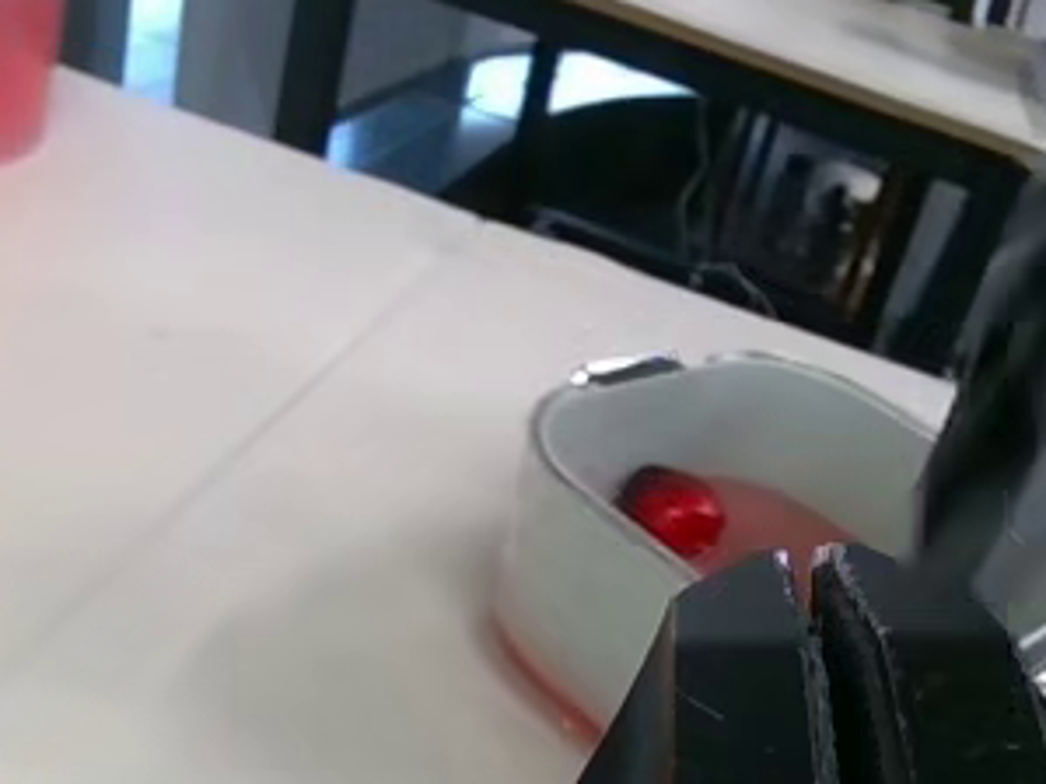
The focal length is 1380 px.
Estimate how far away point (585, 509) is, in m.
0.350
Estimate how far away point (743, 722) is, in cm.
6.9
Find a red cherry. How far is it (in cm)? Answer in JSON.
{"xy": [659, 498], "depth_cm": 42.4}
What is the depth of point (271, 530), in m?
0.422
